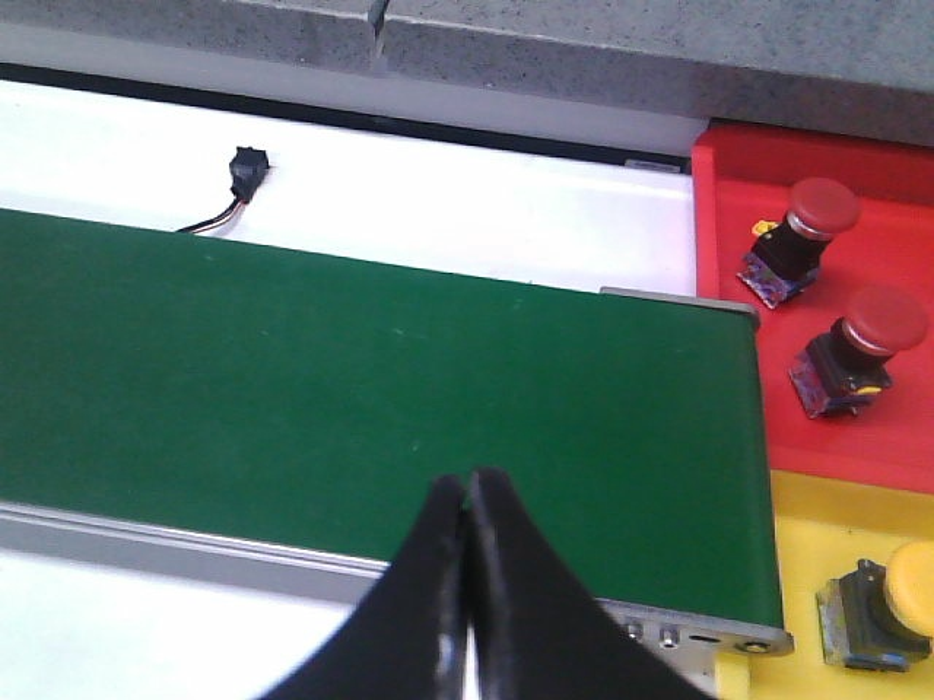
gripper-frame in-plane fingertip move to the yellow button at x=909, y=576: 16.8 centimeters right, 11.4 centimeters down
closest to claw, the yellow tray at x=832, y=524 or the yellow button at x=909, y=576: the yellow button
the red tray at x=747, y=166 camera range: 49.3 centimeters
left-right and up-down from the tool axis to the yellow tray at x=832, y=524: 18.0 centimeters right, 14.6 centimeters down
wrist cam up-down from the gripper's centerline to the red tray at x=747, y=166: 0.4 centimeters up
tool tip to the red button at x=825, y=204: 34.7 centimeters
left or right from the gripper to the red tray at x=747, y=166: right
